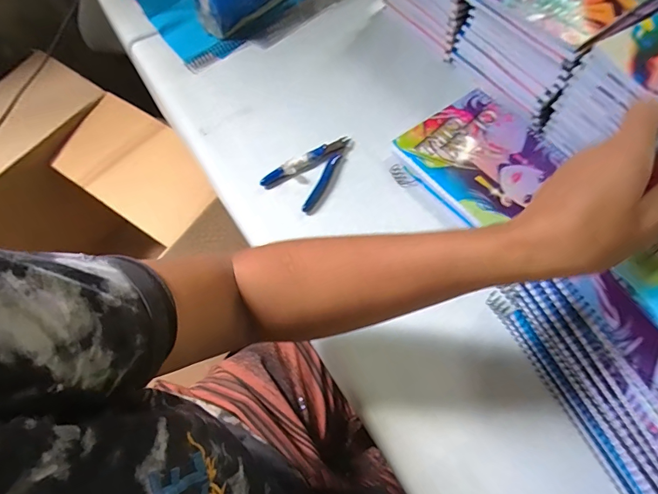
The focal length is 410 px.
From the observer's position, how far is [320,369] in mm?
557

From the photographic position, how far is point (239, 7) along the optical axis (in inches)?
24.13

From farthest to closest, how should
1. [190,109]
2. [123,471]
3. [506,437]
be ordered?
[190,109] > [506,437] > [123,471]

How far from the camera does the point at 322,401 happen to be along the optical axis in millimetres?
533

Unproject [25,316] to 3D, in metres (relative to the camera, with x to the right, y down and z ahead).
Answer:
(-0.135, 0.031, 0.184)

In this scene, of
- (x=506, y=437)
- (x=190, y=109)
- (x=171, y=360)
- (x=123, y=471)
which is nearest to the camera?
(x=123, y=471)

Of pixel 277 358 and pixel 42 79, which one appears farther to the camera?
pixel 42 79

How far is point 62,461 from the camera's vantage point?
17.8 centimetres

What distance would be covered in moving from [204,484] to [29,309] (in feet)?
0.486

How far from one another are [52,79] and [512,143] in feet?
2.537

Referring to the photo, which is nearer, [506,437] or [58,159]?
[506,437]

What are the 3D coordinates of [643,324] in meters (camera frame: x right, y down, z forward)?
(0.233, 0.057, 0.299)

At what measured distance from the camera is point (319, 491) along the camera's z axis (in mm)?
427

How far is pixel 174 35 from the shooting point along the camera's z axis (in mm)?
639

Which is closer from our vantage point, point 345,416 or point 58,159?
point 345,416

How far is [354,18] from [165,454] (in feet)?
2.056

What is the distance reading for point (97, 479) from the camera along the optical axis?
0.191m

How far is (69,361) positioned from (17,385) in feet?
0.073

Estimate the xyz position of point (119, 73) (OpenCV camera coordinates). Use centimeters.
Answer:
(-42.5, -35.0, 83.3)

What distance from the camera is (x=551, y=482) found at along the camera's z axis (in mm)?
331

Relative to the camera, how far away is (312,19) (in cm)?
64.0

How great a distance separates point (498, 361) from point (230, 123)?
432 mm

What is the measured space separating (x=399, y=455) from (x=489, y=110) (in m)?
0.410
